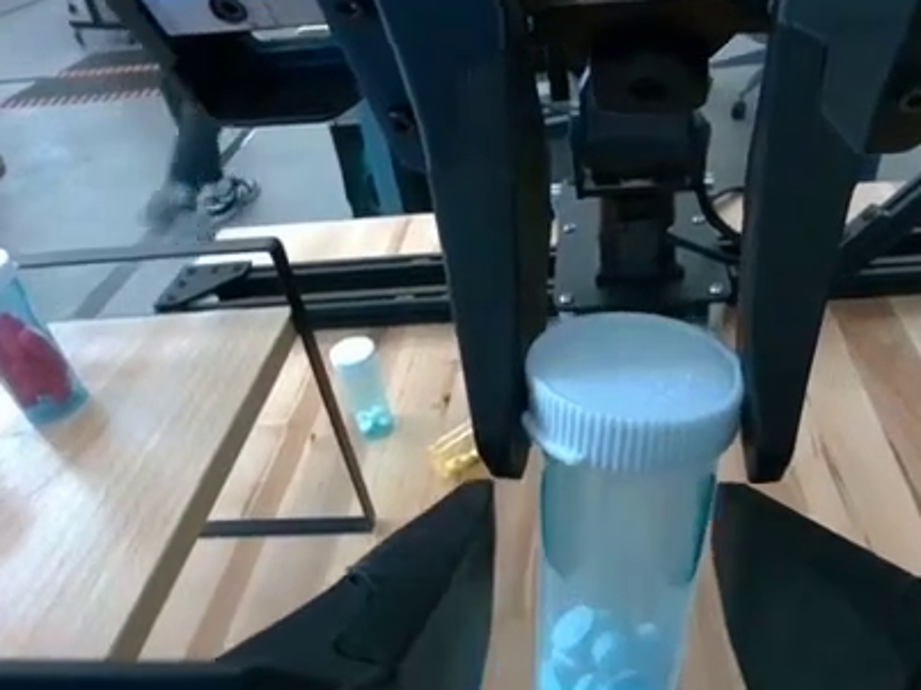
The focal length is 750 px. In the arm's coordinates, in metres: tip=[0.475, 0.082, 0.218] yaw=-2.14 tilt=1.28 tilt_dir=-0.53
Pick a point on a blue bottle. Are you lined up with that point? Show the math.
Blue bottle: at (612, 569)
Spot straight below the gripper: (618, 518)
Offset right in the picture ≈ -0.001 m
Offset up in the picture ≈ -0.006 m
Picture right, in the arm's axes = (cos(yaw), sin(yaw)) = (cos(-2.14), sin(-2.14)) = (-0.539, -0.842)
Picture up, in the arm's axes = (-sin(yaw), cos(yaw)) = (0.842, -0.539)
Move = offset right × picture right + offset up × picture up = -0.001 × (-0.539, -0.842) + (-0.006) × (0.842, -0.539) = (-0.005, 0.004) m
New position = tip + move = (0.475, 0.082) + (-0.005, 0.004) = (0.470, 0.086) m
Distance to move = √((-0.005)² + 0.004²) = 0.006 m
Lined up (within 0.02 m)? 0.006 < 0.02, so yes
